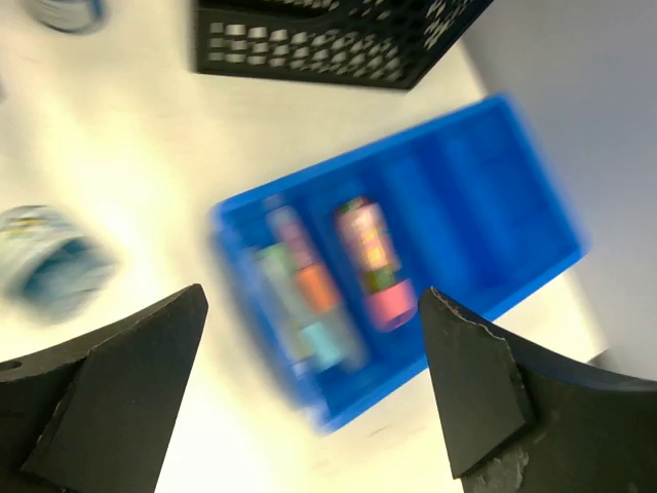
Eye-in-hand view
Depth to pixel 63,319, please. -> 334 millimetres
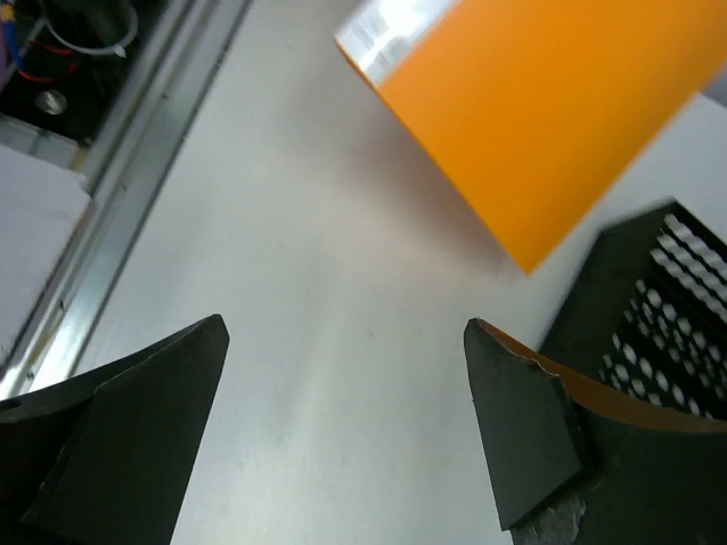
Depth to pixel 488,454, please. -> 125 millimetres
